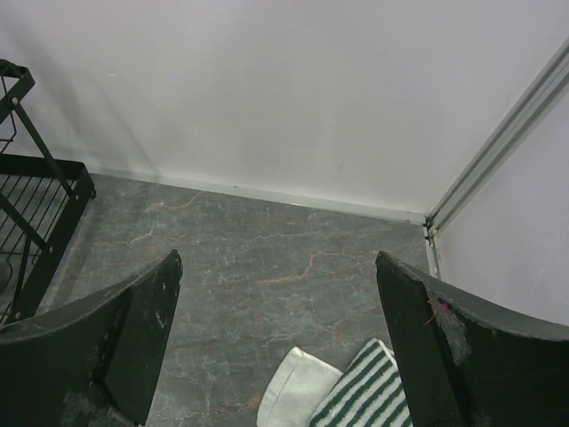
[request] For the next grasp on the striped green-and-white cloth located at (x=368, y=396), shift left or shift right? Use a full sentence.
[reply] The side of the gripper that the striped green-and-white cloth located at (x=368, y=396) is on is the right.
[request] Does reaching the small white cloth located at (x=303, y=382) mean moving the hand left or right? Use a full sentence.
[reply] With respect to the fingers, the small white cloth located at (x=303, y=382) is located on the right.
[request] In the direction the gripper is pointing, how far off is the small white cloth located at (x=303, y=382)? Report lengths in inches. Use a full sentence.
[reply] Measured along the approach axis, the fingertips are short of the small white cloth located at (x=303, y=382) by 1.9 in.
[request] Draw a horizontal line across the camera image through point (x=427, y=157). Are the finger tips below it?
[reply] Yes.
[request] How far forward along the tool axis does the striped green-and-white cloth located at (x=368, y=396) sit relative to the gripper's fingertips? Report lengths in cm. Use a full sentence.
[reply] The gripper's remaining advance to be level with the striped green-and-white cloth located at (x=368, y=396) is 3.2 cm.
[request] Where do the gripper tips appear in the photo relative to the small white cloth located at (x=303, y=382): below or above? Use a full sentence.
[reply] The gripper tips appear above the small white cloth located at (x=303, y=382) in the photo.
